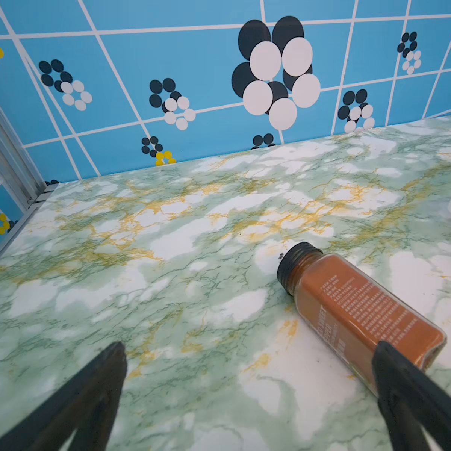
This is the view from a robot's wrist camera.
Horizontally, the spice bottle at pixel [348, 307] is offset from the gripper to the right.
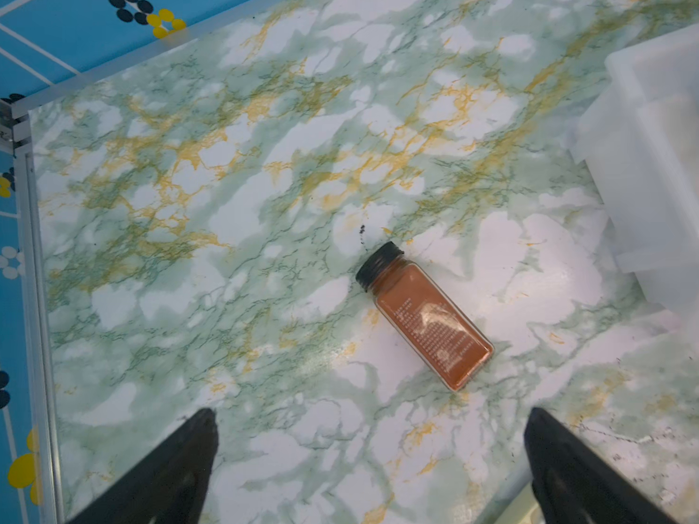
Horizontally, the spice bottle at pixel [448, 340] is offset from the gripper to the right.
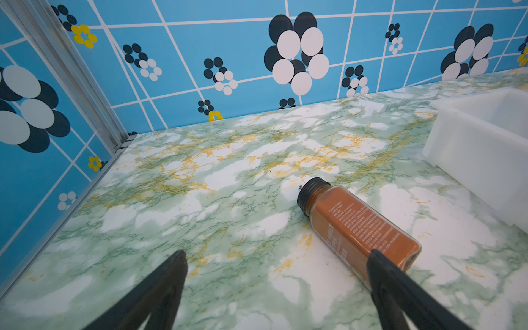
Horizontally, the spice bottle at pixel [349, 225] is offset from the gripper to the right.
